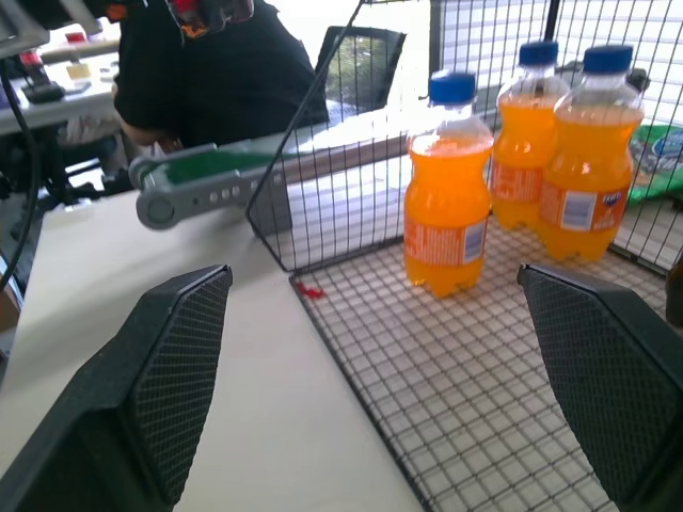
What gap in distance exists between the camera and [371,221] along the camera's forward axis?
447mm

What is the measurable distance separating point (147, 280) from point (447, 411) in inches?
11.68

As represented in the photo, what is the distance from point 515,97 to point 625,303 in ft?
1.11

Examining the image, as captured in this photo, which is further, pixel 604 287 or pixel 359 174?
pixel 359 174

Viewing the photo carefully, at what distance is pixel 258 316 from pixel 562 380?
0.914 feet

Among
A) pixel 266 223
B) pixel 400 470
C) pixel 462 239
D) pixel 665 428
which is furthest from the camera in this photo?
pixel 266 223

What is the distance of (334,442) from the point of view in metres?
0.24

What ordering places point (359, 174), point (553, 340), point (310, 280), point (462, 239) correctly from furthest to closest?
1. point (359, 174)
2. point (310, 280)
3. point (462, 239)
4. point (553, 340)

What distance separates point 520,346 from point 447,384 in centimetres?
6.3

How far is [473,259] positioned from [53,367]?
1.071ft

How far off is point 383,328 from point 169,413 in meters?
0.26

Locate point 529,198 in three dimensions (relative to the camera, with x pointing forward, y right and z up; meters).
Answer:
(0.381, 0.175, 0.050)

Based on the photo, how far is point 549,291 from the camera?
0.09m

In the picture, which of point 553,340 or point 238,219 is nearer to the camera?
point 553,340

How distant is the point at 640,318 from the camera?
0.07 metres

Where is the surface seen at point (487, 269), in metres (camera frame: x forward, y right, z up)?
(0.365, 0.130, -0.014)

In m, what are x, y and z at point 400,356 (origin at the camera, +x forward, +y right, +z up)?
(0.291, 0.044, -0.072)

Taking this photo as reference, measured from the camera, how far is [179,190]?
38.2 centimetres

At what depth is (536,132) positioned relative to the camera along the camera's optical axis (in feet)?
1.17

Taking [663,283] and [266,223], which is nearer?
[663,283]

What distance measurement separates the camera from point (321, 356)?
29.6 cm

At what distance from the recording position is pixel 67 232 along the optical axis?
0.51 m

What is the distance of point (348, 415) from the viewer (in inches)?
9.97
